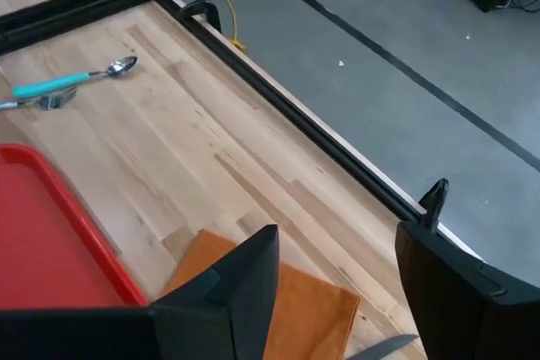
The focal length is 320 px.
Question: What's the along-axis gap between the gripper tips and the dark serrated knife?
Answer: 20.1 cm

Question: What's the along-axis gap between the gripper tips and the orange-brown cloth napkin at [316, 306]?
Answer: 22.7 cm

Question: Do I correct left or right to get aligned with the dark serrated knife?
Answer: right

Question: What's the vertical misalignment between the gripper heading and the dark serrated knife, seen in the wrist cam?
Answer: down: 27.1 cm

